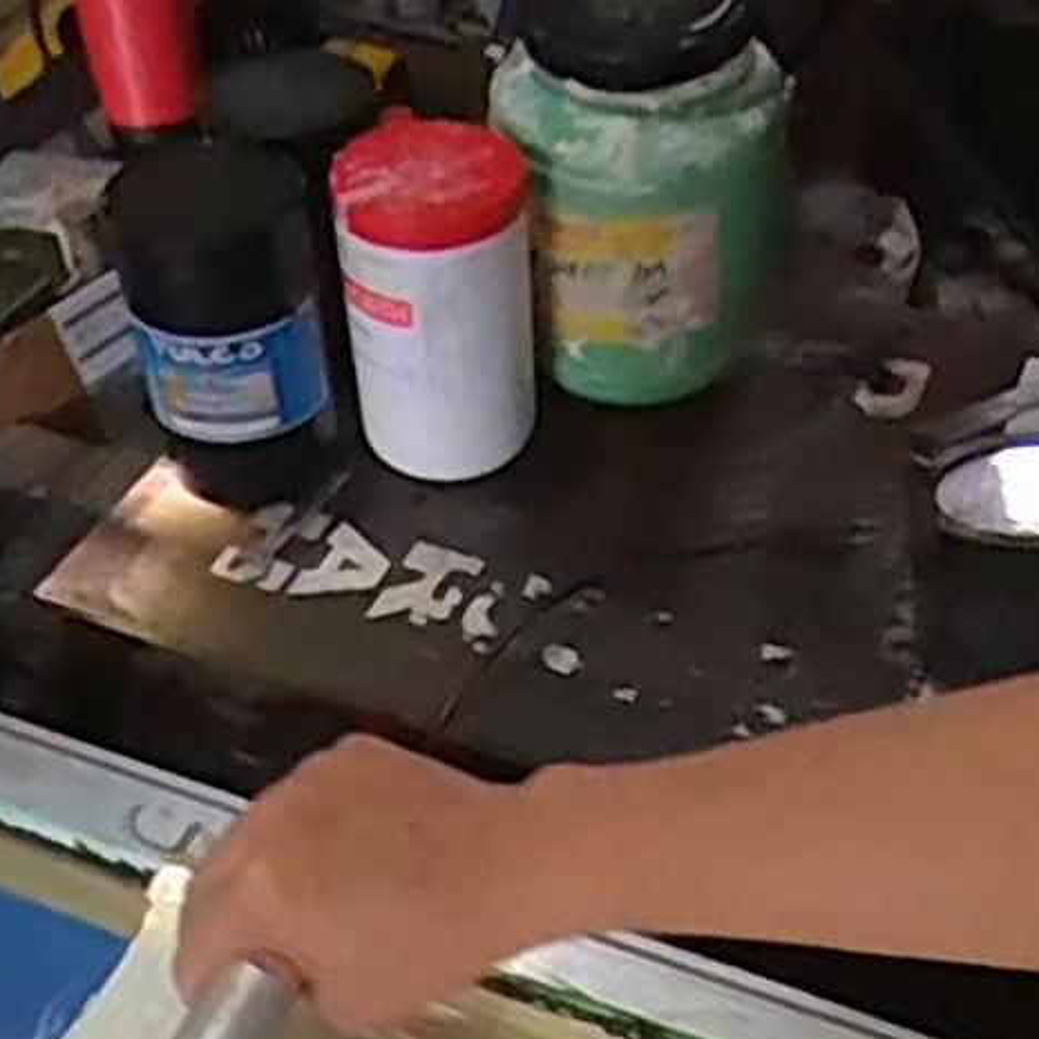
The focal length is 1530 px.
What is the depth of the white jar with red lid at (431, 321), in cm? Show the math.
Endpoints: (426, 118), (442, 484)
Real size ≈ 18.8 cm
Size in the image = √((442 − 426)² + (484 − 118)²) = 366 px
Depth = focal length × real size ÷ size in the image = 1530 × 18.8 ÷ 366 = 78.6 cm
